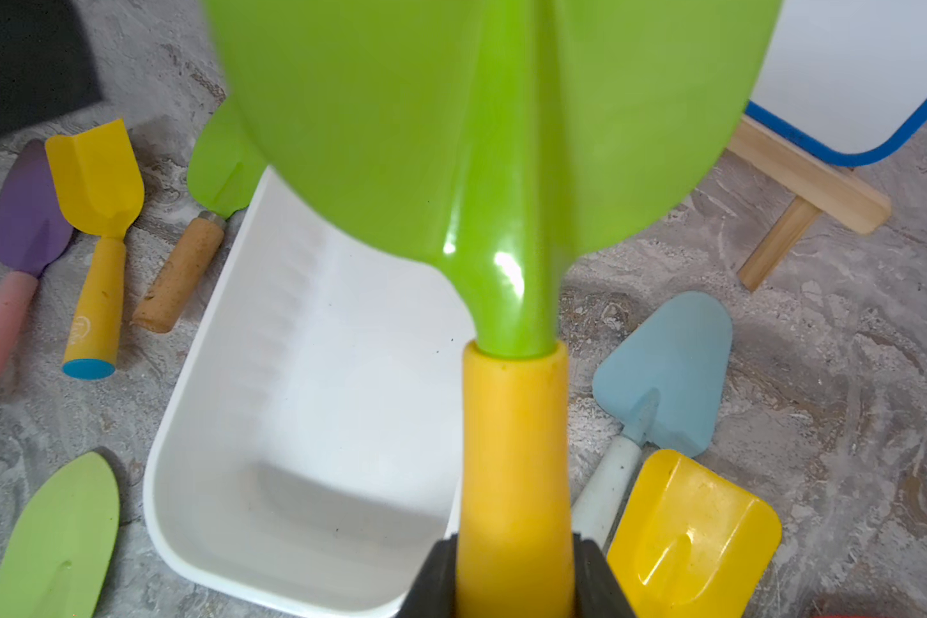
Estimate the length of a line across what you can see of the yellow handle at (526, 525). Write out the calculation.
Real size ≈ 1.8 cm
Opposite edges: (460, 525), (570, 525)
Size in the image = 570 - 460 = 110 px
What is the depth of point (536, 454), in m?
0.067
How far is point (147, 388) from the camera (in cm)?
29.9
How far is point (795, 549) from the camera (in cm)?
23.8
